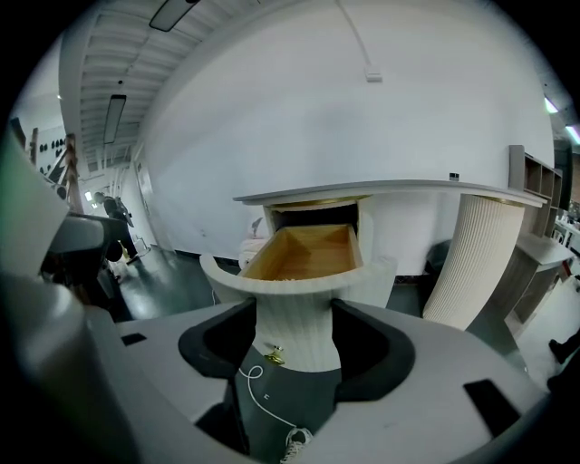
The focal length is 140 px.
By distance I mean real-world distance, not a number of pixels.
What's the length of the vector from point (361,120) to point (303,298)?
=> Approx. 88.0 cm
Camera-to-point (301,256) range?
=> Approx. 41.9 cm
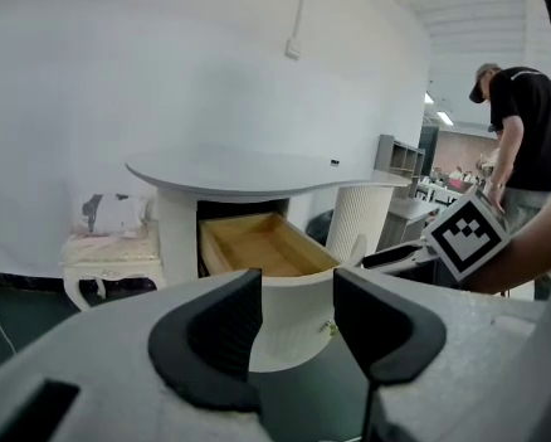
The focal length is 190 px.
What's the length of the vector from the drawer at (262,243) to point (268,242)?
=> Approx. 1.9 cm
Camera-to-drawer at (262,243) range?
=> Approx. 55.5 cm
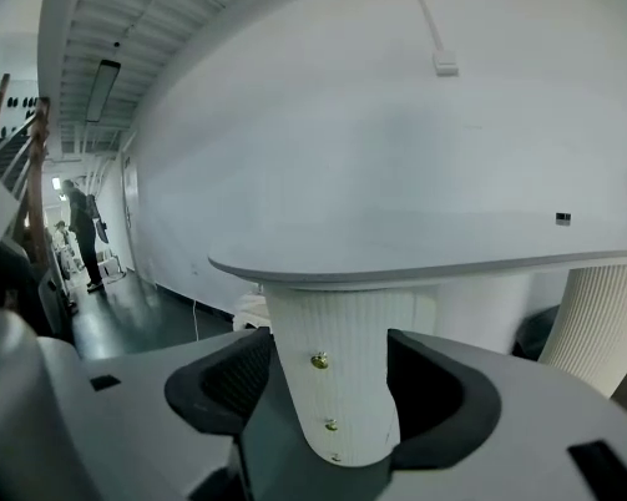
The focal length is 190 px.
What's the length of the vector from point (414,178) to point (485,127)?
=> Approx. 34.0 cm
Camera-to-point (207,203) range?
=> Approx. 114.9 cm
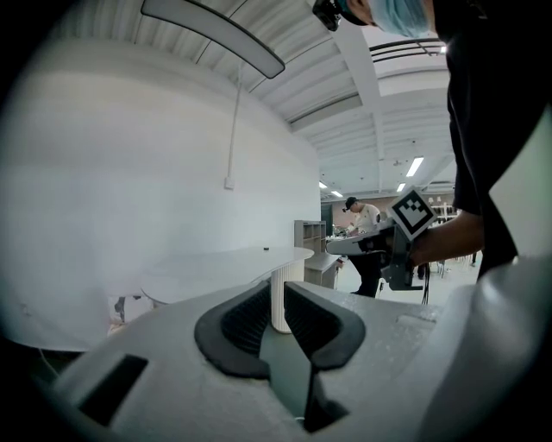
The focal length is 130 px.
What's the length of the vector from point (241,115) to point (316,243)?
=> Approx. 212.6 cm
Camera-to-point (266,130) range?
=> Approx. 146.1 cm
